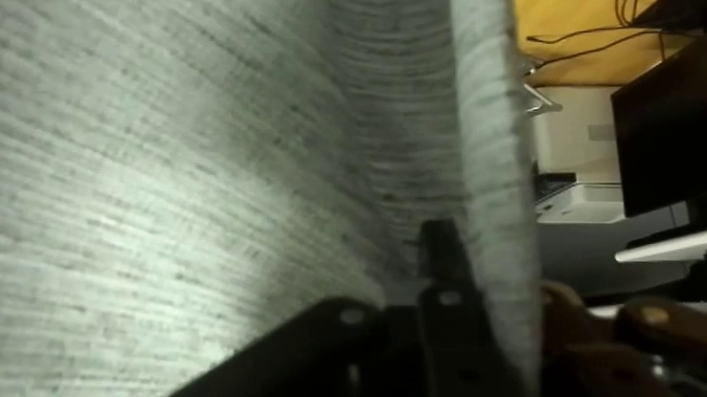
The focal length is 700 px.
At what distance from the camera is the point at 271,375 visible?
0.343 feet

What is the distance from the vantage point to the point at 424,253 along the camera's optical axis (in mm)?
155

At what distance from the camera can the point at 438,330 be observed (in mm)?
115

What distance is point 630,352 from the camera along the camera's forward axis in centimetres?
10.4

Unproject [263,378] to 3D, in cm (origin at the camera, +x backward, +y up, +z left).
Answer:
(-10.4, -2.7, 1.3)

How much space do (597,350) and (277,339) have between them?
0.160 feet

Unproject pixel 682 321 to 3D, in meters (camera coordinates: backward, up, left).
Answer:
(-0.121, -0.021, -0.055)

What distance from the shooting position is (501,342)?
0.386 feet

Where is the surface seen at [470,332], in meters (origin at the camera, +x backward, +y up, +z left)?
(-0.115, -0.022, -0.019)

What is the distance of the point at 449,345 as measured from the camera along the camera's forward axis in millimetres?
107

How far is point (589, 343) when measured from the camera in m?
0.109

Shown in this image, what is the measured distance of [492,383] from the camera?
3.85 inches

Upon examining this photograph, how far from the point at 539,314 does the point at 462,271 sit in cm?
2.2

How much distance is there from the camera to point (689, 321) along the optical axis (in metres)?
0.121
